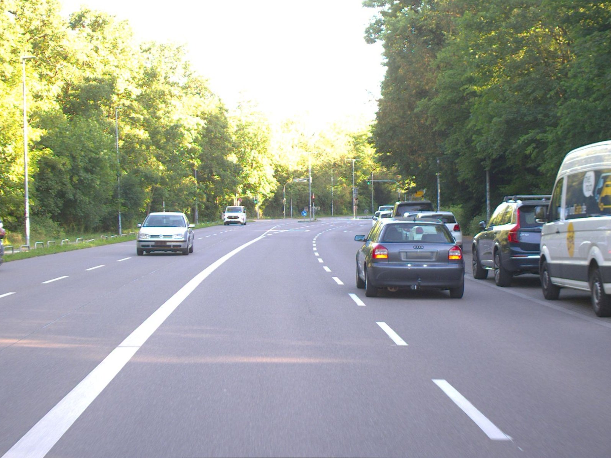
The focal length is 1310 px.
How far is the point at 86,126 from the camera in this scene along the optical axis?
7494 cm

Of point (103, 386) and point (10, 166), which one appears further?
point (10, 166)

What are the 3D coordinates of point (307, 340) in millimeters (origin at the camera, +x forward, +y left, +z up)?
(15103, -29, -1280)

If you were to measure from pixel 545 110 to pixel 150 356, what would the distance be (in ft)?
103

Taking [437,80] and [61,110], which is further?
[61,110]

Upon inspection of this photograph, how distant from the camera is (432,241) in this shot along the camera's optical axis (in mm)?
21496

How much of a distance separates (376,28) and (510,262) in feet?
168

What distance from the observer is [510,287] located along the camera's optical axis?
2613 cm

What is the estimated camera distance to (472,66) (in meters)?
56.7

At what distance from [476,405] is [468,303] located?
1134 cm

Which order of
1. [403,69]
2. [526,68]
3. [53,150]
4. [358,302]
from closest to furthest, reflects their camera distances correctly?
[358,302] → [526,68] → [53,150] → [403,69]

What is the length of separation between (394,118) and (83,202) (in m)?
20.2

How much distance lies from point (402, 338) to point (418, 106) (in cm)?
5290

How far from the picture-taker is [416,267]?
848 inches

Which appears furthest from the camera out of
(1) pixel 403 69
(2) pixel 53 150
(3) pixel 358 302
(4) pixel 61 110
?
(4) pixel 61 110

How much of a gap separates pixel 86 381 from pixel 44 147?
2466 inches

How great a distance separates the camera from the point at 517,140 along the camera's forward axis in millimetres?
43852

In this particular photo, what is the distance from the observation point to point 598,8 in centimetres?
2823

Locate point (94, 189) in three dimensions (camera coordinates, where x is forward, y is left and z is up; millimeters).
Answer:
(76304, 12316, 2285)

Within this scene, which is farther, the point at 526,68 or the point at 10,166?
the point at 10,166

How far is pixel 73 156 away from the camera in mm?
68761

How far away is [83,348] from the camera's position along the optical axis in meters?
14.0

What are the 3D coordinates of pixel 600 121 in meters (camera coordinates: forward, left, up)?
(38.07, -8.53, 3.09)
